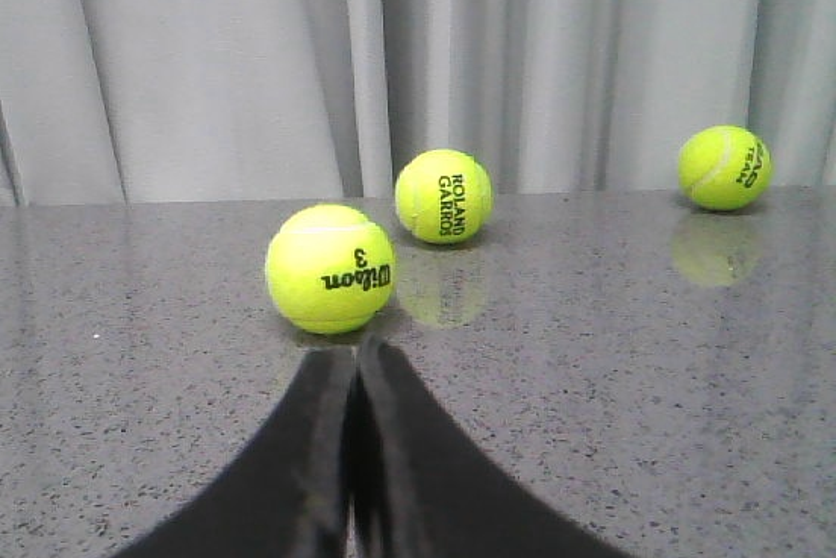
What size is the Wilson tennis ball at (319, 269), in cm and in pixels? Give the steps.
Physical size ≈ 6.6 cm
Edges: (265, 269), (394, 269)
Apparent size = 394 - 265 = 129 px
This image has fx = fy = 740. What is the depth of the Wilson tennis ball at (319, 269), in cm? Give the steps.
Distance = focal length * physical size / apparent size = 740 * 6.6 / 129 = 37.9 cm
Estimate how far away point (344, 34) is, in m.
0.634
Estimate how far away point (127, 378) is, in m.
0.360
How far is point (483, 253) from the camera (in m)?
0.512
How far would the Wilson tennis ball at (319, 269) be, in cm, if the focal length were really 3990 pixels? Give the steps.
Distance = focal length * physical size / apparent size = 3990 * 6.6 / 129 = 204.1 cm
